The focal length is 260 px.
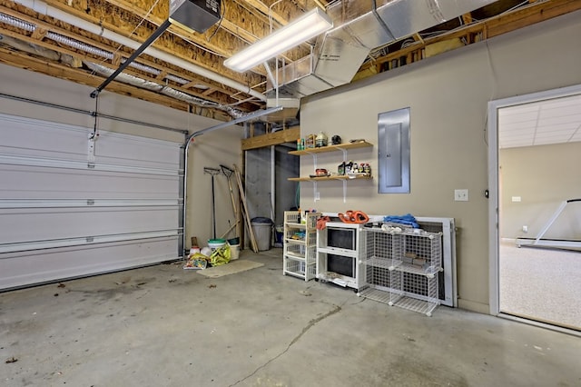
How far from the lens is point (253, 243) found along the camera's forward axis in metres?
5.99

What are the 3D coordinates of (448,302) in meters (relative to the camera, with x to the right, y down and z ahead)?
(1.79, 1.23, 2.97)

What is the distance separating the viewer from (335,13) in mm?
2725

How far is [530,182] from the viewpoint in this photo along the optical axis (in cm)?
689

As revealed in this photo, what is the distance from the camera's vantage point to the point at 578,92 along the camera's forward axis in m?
2.41

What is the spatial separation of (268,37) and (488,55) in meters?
2.40

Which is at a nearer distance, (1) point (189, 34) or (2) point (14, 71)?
(1) point (189, 34)

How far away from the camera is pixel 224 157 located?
6086 millimetres

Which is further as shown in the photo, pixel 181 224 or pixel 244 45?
pixel 181 224

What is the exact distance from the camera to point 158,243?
16.1 feet

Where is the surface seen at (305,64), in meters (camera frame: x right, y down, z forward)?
(0.20, -1.77, 3.58)

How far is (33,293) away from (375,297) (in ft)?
14.2

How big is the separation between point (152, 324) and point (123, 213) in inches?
104

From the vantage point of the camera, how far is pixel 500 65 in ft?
9.20

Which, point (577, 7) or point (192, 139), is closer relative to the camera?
point (577, 7)

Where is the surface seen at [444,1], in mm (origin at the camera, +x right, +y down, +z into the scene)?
(1274, -1590, 2174)

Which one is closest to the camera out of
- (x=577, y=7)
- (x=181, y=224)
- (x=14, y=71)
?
(x=577, y=7)

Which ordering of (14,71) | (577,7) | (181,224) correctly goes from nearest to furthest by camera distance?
1. (577,7)
2. (14,71)
3. (181,224)

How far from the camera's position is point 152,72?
4.16 m

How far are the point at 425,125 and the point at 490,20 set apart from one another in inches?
47.5

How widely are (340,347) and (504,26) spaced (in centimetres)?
363

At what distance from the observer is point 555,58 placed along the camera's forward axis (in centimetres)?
252

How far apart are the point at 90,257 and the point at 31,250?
702 mm
